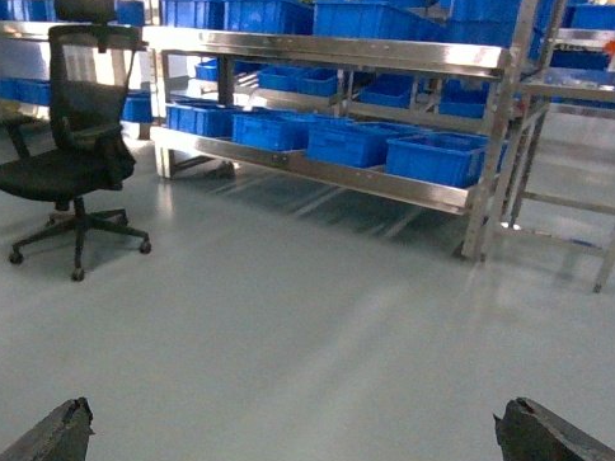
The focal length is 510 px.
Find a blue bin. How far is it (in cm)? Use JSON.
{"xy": [446, 159], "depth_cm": 213.4}
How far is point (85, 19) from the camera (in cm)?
214.8
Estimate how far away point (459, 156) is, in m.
2.102
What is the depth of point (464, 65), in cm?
192.3
